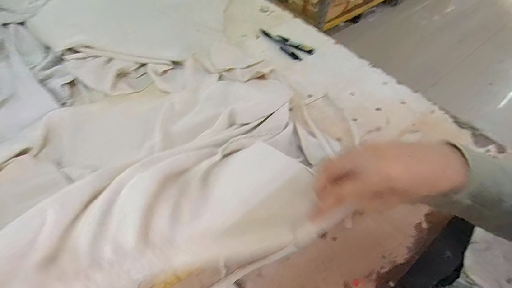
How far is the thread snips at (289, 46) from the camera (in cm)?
59.0
